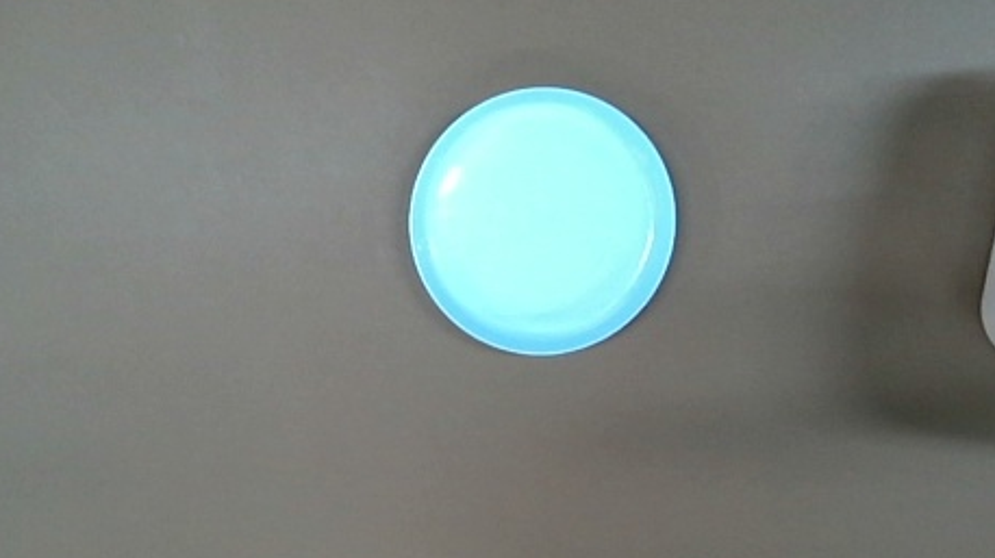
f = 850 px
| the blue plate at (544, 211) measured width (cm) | 18.6 |
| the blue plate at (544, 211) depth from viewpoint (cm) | 60.1 |
